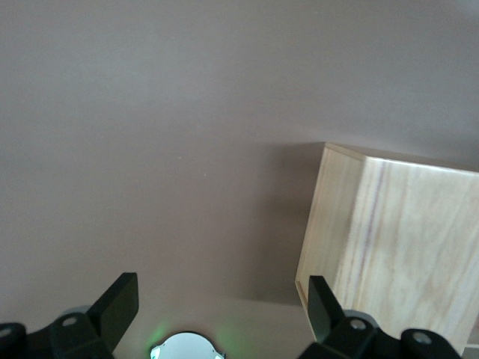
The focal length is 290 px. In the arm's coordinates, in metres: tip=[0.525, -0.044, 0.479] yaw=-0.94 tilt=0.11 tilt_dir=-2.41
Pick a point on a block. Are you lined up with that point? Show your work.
Block: at (391, 238)
Where the gripper would land: (234, 168)
Error right in the picture ≈ 0.248 m
Error up in the picture ≈ -0.087 m
Picture right, in the arm's axes = (cos(yaw), sin(yaw)) = (cos(-0.94), sin(-0.94)) = (0.590, -0.808)
Picture up, in the arm's axes = (-sin(yaw), cos(yaw)) = (0.808, 0.590)
Move = error right · picture right + error up · picture up = 0.248 · (0.590, -0.808) + (-0.087) · (0.808, 0.590) = (0.076, -0.252) m
Target = tip + move = (0.525, -0.044) + (0.076, -0.252) = (0.601, -0.296) m
Distance to move = √(0.076² + (-0.252)²) = 0.263 m
Lined up (within 0.02 m)? 0.263 ≥ 0.02, so no
